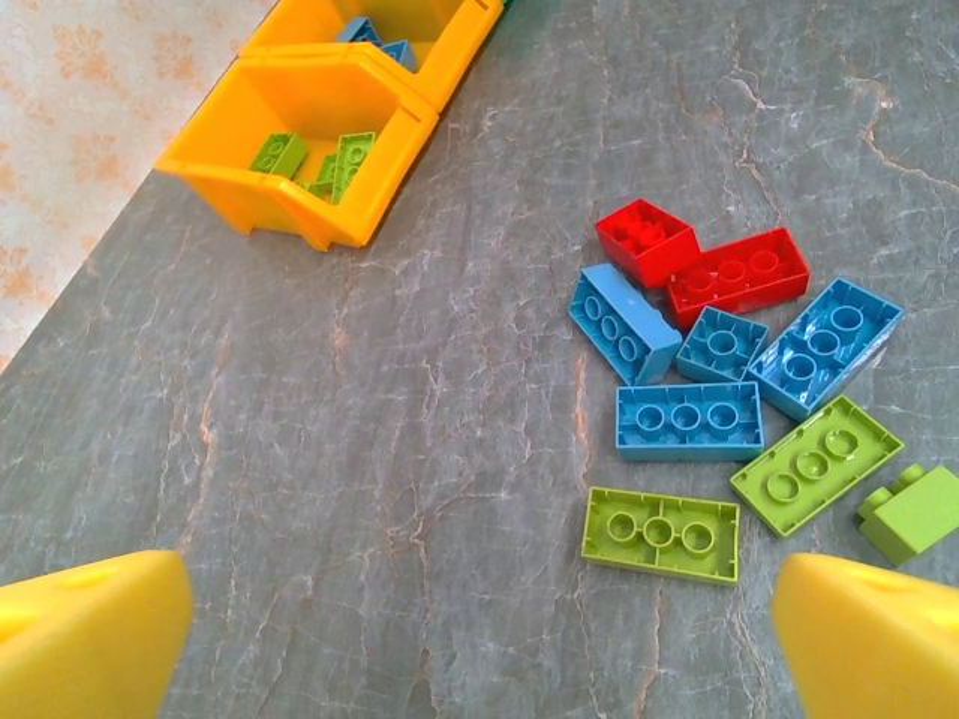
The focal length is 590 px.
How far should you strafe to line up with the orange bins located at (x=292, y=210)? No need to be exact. 129mm to the left
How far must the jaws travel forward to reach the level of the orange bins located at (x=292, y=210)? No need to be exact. ~335mm
